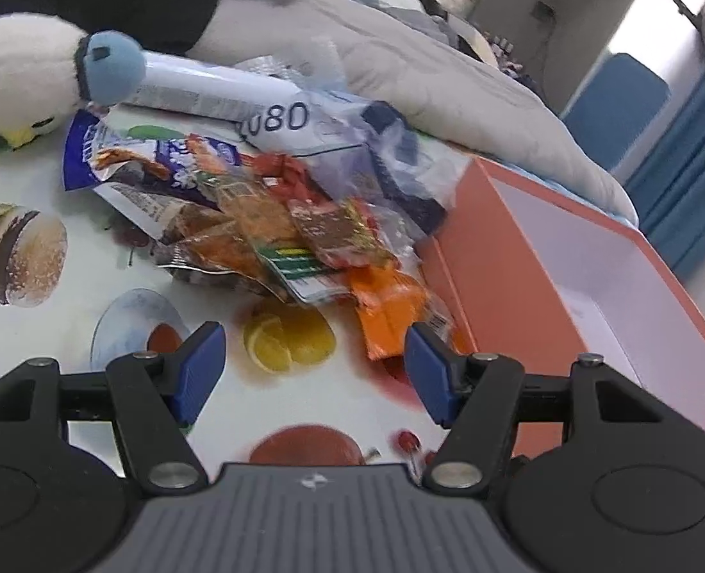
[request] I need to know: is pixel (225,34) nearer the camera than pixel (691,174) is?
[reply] Yes
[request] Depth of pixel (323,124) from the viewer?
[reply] ~44.7 cm
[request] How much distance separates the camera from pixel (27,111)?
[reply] ~28.8 cm
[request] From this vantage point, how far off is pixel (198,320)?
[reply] ~31.2 cm
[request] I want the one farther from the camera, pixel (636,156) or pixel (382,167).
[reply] Pixel (636,156)
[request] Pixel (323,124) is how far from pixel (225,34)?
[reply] ~23.6 cm
